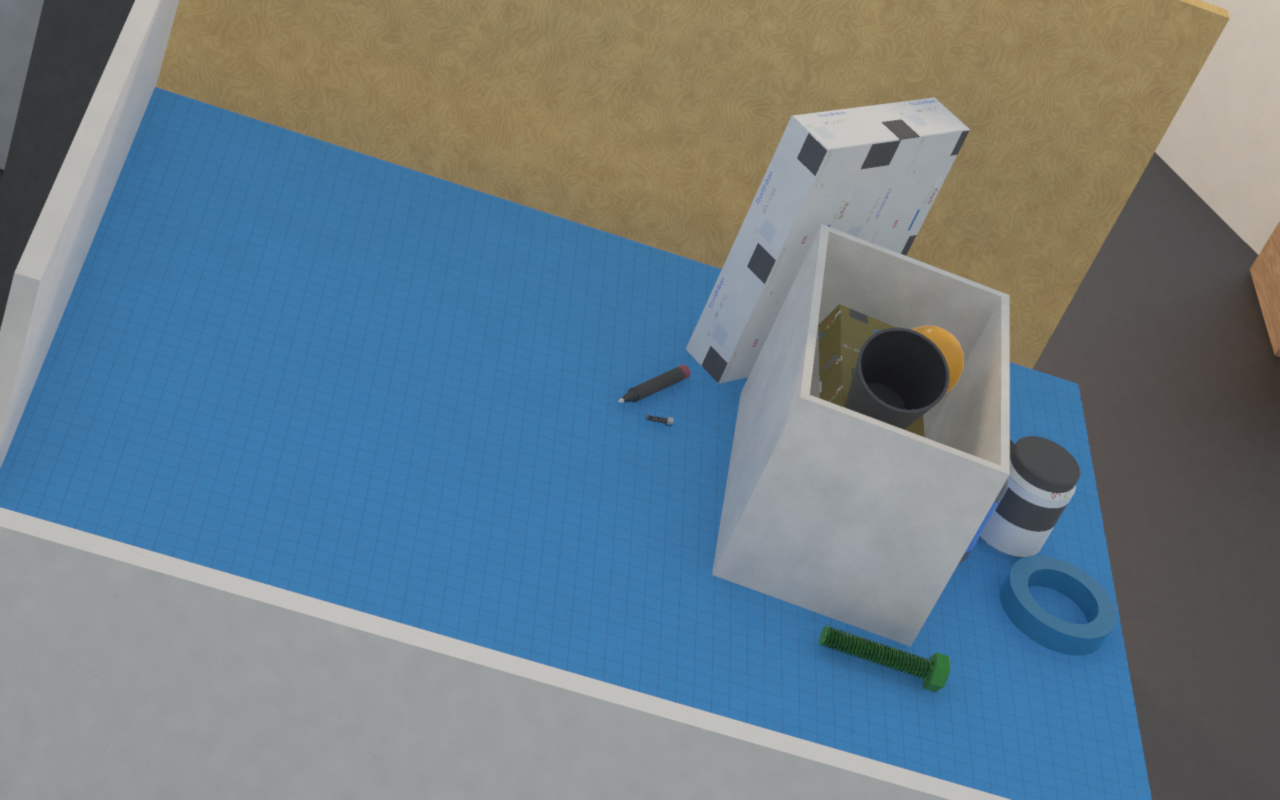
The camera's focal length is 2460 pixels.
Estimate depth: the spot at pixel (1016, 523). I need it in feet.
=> about 8.0 feet
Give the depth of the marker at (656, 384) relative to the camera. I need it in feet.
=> about 8.1 feet
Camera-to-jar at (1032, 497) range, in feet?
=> about 7.9 feet
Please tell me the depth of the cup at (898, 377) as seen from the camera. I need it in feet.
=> about 7.6 feet
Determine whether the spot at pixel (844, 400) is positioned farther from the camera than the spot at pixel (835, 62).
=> no
